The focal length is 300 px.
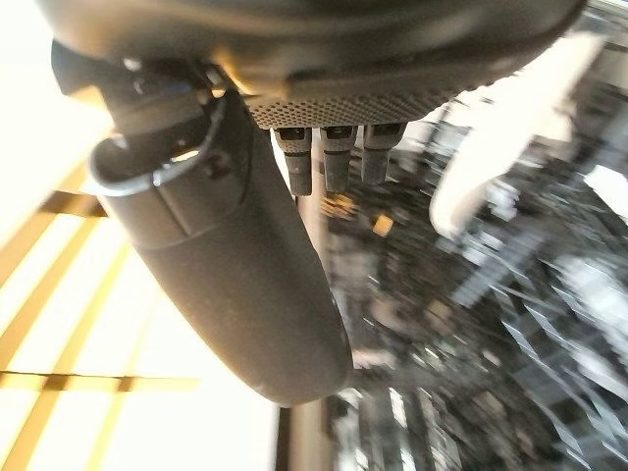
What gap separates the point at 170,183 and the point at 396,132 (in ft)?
0.336

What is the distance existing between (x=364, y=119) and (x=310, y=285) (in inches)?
1.83

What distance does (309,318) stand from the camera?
7.2 centimetres

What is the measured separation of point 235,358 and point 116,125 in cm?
5.4

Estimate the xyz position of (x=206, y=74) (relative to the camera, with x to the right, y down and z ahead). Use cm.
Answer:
(-1.6, -2.6, 4.5)

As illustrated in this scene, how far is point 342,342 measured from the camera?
0.088m

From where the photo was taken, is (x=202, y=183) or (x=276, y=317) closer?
(x=202, y=183)

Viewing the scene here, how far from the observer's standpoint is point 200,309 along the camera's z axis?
0.061 metres

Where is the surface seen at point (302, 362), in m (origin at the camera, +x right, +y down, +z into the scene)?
(-0.003, 0.031, 0.078)

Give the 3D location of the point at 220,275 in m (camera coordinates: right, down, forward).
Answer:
(-0.018, 0.005, 0.056)

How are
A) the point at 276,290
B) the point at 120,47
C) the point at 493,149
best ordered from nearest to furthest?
the point at 120,47
the point at 276,290
the point at 493,149

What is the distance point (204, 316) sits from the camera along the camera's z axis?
62 millimetres

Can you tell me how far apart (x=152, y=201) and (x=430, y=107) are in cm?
6.5

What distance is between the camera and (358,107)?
0.072 metres

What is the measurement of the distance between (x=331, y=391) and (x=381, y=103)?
0.271 ft

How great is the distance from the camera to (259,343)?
0.069 metres

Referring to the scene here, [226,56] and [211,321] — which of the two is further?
[211,321]

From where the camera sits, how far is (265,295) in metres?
0.062

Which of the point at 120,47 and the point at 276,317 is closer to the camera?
the point at 120,47

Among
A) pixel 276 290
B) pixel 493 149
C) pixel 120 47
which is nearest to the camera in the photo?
pixel 120 47

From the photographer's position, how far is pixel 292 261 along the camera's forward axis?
6.3 centimetres

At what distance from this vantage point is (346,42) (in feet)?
0.137
